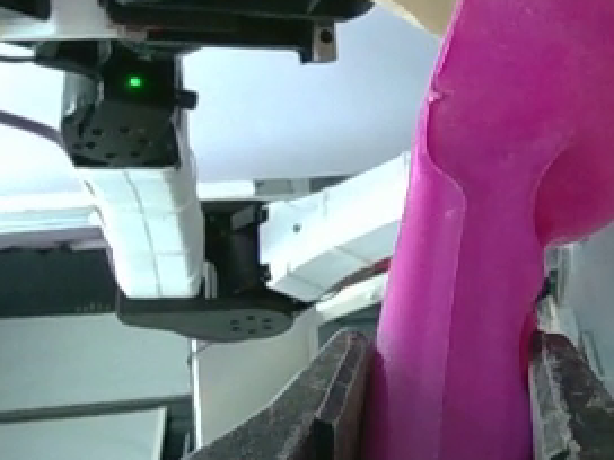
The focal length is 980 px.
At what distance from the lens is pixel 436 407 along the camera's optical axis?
0.400 ft

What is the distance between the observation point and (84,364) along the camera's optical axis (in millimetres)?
3701

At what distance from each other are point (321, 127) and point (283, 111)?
4.1 centimetres

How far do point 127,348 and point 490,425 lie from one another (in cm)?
368.7

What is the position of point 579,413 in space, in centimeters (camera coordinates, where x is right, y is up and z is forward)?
(2.9, -2.0, 10.1)

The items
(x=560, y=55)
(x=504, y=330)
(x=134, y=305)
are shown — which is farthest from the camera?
(x=134, y=305)

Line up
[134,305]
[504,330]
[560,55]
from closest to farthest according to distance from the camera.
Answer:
[504,330] → [560,55] → [134,305]

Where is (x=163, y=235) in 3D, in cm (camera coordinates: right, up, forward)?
(-8.6, -0.4, 64.6)

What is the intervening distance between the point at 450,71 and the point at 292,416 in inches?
3.12

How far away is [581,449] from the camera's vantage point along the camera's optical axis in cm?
9.0

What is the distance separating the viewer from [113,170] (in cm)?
56.5

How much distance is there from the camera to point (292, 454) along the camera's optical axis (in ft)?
0.308

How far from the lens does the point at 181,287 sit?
703 mm

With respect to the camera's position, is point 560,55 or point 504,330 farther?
point 560,55

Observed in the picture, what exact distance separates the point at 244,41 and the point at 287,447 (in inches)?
13.21

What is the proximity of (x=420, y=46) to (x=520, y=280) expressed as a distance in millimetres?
807

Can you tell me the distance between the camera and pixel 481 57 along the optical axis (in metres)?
0.167

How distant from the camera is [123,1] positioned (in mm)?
382

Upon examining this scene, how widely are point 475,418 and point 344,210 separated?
56.5cm

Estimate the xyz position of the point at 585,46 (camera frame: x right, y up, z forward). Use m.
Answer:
(0.050, 0.033, 0.171)

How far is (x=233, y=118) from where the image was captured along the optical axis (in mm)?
978

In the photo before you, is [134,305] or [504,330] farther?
[134,305]
